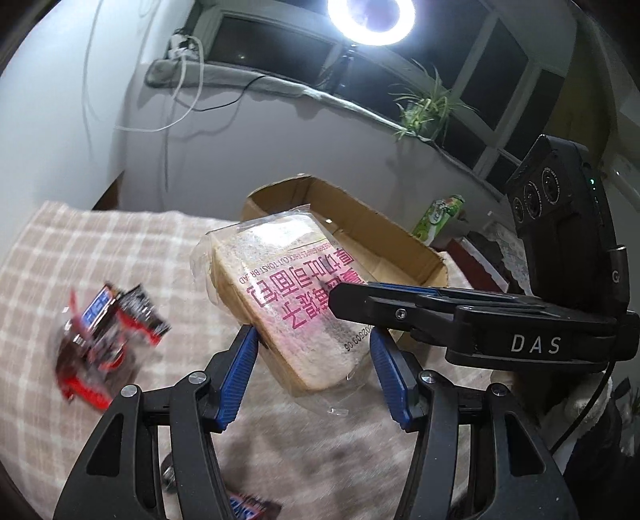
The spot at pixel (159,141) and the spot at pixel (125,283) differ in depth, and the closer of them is the spot at pixel (125,283).
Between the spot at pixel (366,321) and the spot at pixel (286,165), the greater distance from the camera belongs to the spot at pixel (286,165).
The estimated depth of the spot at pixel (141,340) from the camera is 161 millimeters.
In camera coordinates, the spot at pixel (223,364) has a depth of 82 millimeters.
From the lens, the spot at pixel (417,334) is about 92 millimeters away.
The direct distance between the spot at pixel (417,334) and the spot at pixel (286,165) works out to 671 millimeters.
